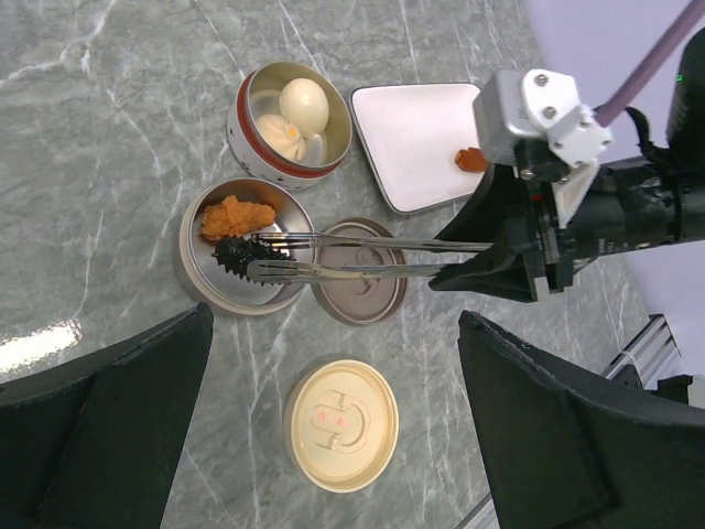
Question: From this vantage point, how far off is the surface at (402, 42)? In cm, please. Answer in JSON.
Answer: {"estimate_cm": 59.5}

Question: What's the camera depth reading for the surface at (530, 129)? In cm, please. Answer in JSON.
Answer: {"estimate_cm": 19.2}

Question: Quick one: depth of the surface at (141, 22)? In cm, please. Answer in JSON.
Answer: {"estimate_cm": 39.7}

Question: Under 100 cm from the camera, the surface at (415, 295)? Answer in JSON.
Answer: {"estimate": true}

